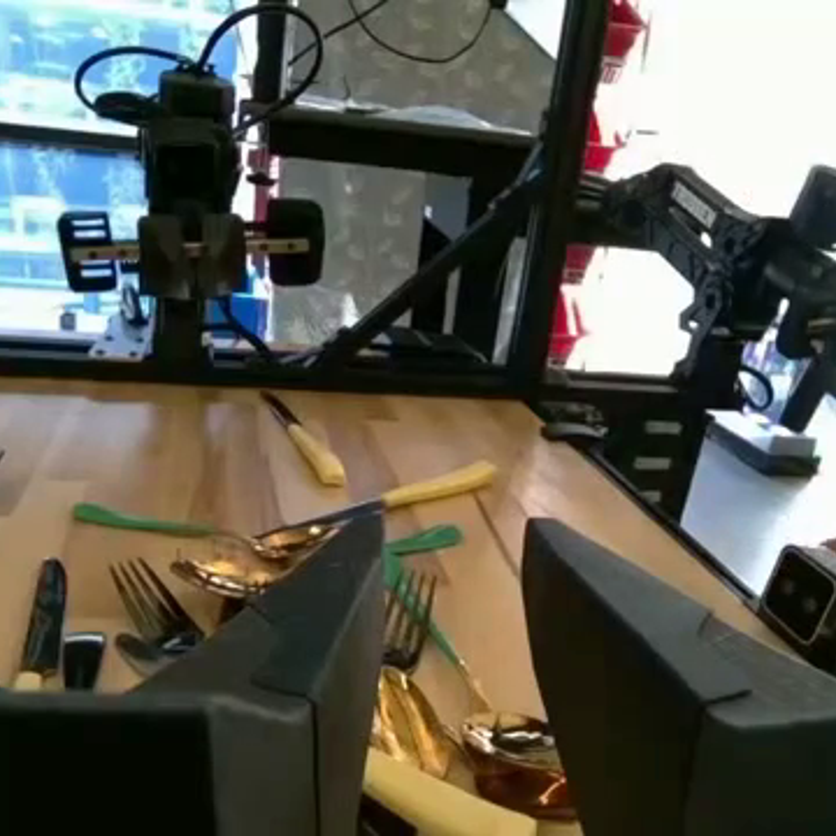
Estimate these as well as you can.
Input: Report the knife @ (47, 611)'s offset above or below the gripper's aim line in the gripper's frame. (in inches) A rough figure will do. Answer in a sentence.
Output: On the wrist cam picture, the knife @ (47, 611) is away from where the fingers aim, vertically, by 7 in down.
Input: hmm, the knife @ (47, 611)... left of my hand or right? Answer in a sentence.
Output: In this image, the knife @ (47, 611) sits on the gripper's left.
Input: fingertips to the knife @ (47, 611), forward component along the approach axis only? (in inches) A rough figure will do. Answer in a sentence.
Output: Counting only the direction the gripper points, the knife @ (47, 611) is ahead of the jaw tips by 9 in.
